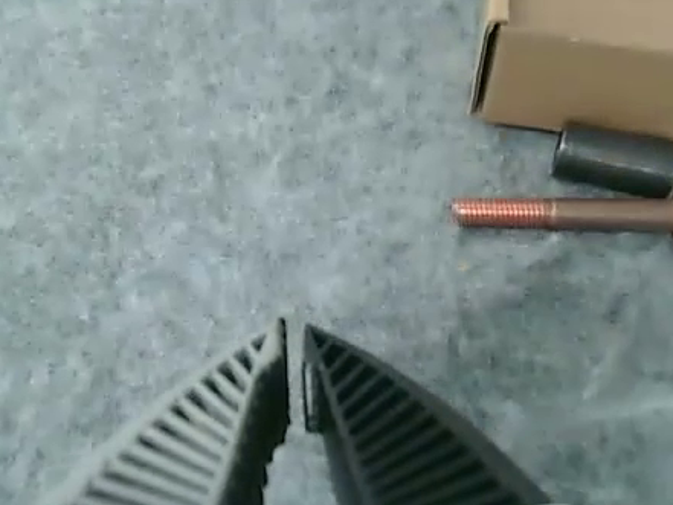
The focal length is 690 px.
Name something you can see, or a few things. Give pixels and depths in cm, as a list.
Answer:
- grey desk (103, 86): 23.1 cm
- loose bolt (582, 215): 19.7 cm

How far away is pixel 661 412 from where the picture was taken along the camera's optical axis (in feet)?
0.581

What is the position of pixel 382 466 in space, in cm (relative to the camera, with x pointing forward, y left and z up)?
(9.3, -0.6, -2.8)

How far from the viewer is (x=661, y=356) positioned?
0.184 meters

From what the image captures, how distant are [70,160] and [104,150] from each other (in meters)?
0.010

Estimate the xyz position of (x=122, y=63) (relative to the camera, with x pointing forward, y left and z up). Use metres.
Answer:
(0.234, 0.072, 0.064)

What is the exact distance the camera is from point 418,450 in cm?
9.4

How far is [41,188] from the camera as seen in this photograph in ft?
0.705

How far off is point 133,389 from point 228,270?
0.041 metres

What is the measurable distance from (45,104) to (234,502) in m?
0.178

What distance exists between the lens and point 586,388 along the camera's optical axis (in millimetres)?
182

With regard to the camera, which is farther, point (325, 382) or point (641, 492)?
point (641, 492)

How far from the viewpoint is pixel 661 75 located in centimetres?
19.3

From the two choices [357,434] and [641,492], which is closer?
[357,434]

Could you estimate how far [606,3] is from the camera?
244mm

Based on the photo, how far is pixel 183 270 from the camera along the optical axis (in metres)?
0.203

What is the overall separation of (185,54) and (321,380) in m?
0.156
